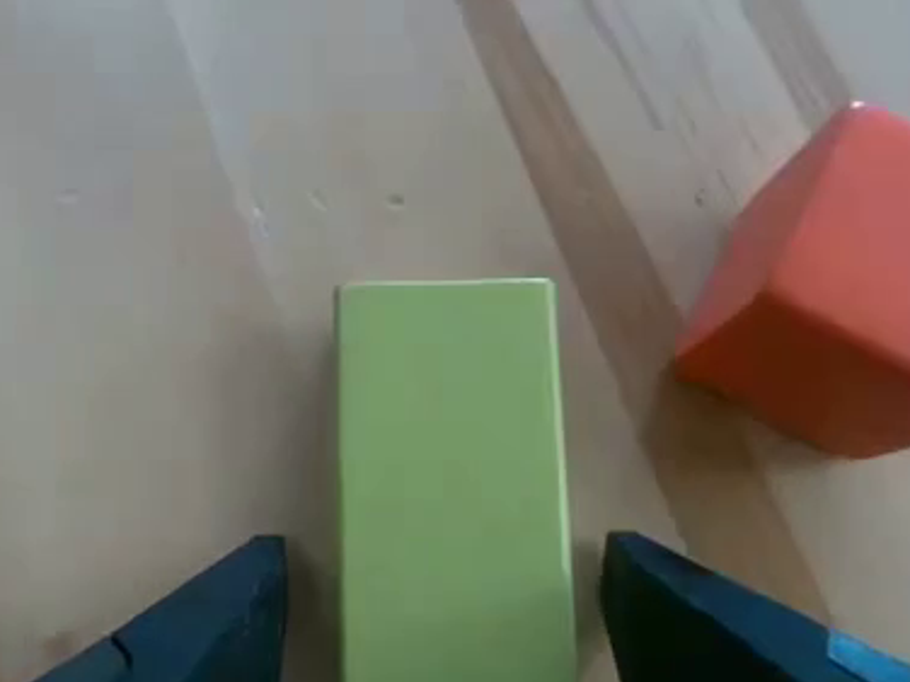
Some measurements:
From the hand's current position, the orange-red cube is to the right.
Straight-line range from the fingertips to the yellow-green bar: 0.8 inches.
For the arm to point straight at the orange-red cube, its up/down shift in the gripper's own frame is 1.6 inches up.
